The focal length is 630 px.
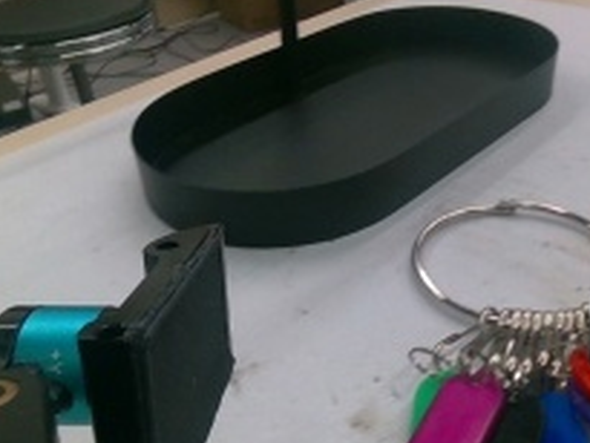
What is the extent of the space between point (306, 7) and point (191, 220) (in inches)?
100.07

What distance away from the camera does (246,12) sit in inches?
101.26

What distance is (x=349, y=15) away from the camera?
2.019 ft

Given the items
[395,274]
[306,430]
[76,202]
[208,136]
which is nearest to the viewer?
[306,430]

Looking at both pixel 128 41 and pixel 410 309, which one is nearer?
pixel 410 309

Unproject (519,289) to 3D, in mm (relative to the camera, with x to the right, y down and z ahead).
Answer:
(90, 27, 241)

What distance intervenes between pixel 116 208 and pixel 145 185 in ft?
0.079

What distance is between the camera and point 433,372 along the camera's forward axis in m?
0.196

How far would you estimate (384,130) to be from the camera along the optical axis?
1.222 ft

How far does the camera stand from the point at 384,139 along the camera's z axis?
0.363 metres

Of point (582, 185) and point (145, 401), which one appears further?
point (582, 185)

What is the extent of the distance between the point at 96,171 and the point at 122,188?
0.029m

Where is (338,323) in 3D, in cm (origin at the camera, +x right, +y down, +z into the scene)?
(1.7, 3.9, 23.4)

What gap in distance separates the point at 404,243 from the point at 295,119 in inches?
5.81

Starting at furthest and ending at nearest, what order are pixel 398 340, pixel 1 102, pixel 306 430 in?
pixel 1 102 → pixel 398 340 → pixel 306 430

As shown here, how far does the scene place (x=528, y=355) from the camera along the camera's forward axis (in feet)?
0.635

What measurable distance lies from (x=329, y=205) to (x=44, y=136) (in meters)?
0.218

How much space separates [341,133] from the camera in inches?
14.63

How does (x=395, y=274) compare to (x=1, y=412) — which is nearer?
(x=1, y=412)

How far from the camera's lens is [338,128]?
0.379 meters

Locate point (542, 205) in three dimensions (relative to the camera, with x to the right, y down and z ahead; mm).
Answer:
(116, -8, 283)

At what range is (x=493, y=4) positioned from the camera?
0.581 meters

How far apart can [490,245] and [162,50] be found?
2.418 meters
